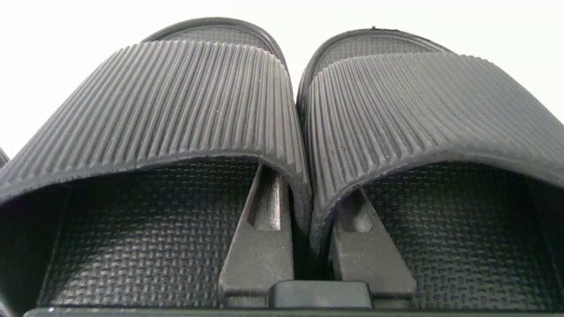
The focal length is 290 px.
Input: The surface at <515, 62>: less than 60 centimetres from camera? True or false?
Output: True.
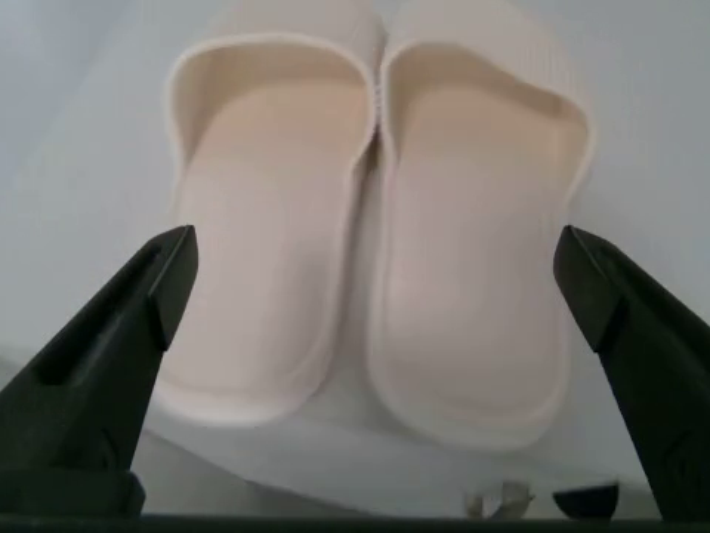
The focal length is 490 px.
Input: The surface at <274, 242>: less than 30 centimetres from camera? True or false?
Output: True.
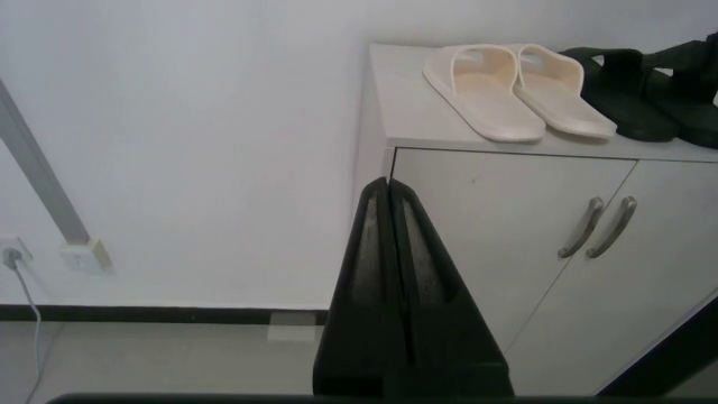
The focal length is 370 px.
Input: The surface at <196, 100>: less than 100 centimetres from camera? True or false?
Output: True.
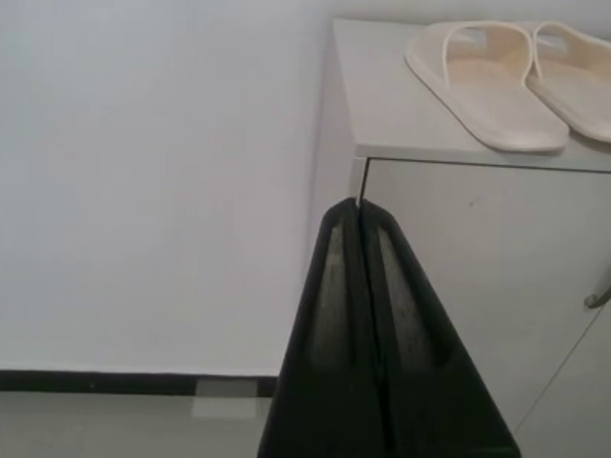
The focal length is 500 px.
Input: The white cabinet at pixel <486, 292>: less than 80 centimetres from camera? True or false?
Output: True.
